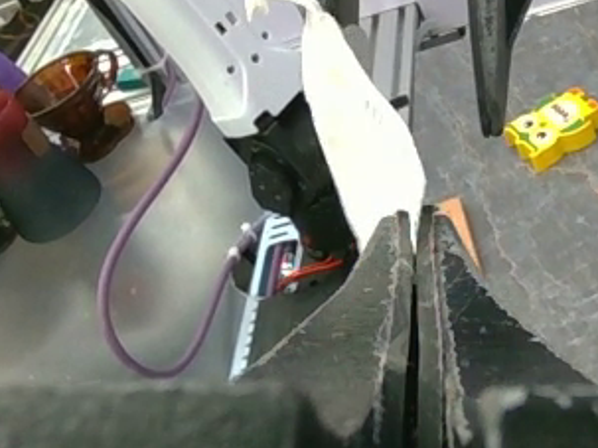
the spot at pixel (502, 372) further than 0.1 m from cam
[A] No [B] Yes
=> A
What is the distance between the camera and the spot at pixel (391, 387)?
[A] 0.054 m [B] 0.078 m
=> B
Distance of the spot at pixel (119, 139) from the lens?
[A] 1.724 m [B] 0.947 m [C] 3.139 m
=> B
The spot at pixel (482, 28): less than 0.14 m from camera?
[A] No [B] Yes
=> A
